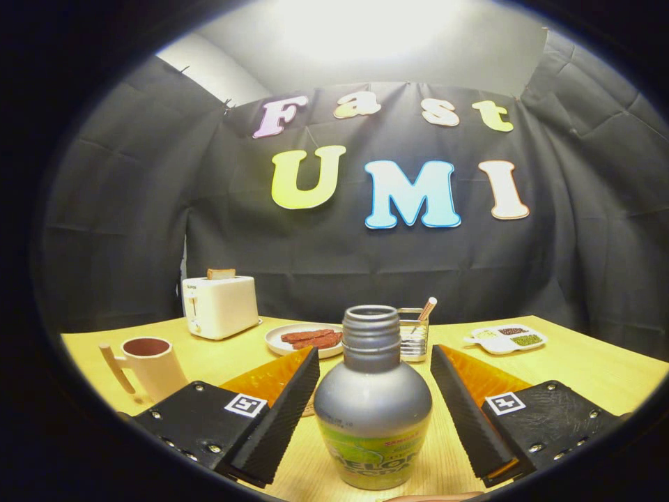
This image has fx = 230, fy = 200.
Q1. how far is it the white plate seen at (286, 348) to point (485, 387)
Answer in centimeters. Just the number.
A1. 39.8

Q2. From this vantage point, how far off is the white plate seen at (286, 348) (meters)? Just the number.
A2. 0.404

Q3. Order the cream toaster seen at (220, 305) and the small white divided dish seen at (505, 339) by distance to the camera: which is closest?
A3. small white divided dish

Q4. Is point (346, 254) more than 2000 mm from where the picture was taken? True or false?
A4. False.

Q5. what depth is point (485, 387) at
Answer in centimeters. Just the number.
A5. 7.1

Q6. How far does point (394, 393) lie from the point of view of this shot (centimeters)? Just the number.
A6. 8.5

